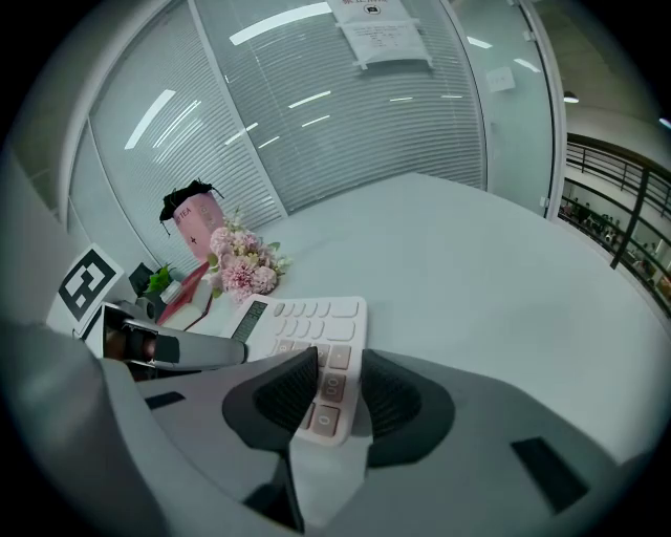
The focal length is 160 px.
Query: Quick one: the spot at (366, 371) nearer the lens than the spot at (414, 159)?
Result: yes
Query: I'd like to know which is nearer the camera: the spot at (444, 175) or the calculator at pixel (304, 319).
Result: the calculator at pixel (304, 319)
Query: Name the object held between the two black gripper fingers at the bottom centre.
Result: a calculator
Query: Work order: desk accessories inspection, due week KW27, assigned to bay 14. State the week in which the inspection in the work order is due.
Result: The inspection is due in week KW27.
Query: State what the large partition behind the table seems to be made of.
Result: glass
Query: Is it the spot at (338, 295) or the spot at (460, 335) that's farther from the camera?
Result: the spot at (338, 295)
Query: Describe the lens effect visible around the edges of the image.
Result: fisheye distortion with dark corners
